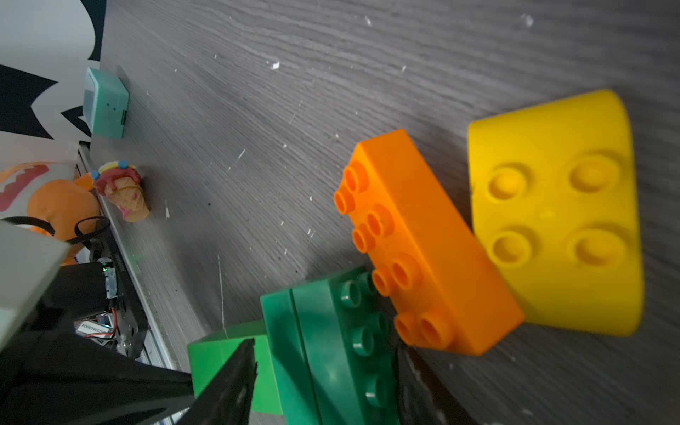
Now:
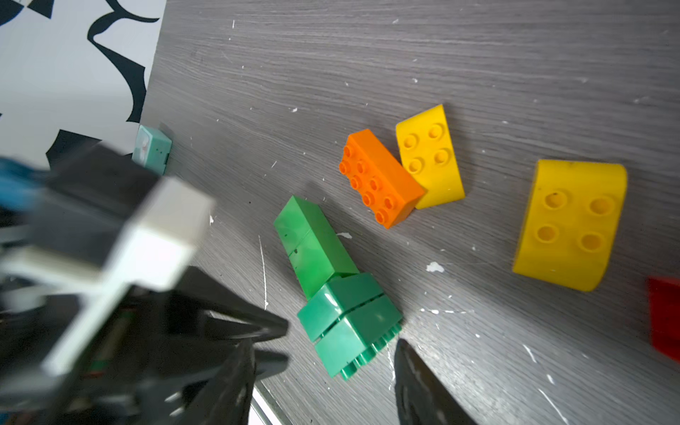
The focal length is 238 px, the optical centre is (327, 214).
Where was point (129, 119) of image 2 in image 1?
[90, 57]
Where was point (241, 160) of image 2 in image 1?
[201, 138]
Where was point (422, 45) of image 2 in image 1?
out of view
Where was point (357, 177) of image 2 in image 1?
[367, 231]
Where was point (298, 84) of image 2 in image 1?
[283, 18]
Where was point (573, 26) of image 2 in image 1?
out of view
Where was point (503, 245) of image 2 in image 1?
out of view
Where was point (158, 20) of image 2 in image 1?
out of view
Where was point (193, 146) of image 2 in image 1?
[149, 105]
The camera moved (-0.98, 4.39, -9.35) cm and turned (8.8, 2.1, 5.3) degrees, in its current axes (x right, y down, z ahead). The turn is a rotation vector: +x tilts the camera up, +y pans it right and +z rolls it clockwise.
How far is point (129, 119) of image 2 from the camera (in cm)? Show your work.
Match in image 1: (90, 57)
Lens distortion: small, but non-square pixels can throw off triangulation
Estimated depth ~ 53.6 cm
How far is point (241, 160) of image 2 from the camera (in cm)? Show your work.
Match in image 1: (201, 138)
Lens distortion: small
Corrected for the turn = (201, 138) rotated by (-8.8, -2.1, -5.3) degrees = (189, 188)
Shift in x = 189 - 241 = -52 px
Pixels from centre = 189 - 327 = -138 px
Depth = (focal length * move right - pixels from centre * move ahead) / shift = (238 * (-0.98) - (-138) * (-9.35)) / (-52) = (-233.24 - 1290.3) / (-52) = -1523.54 / (-52) = 29.3 cm
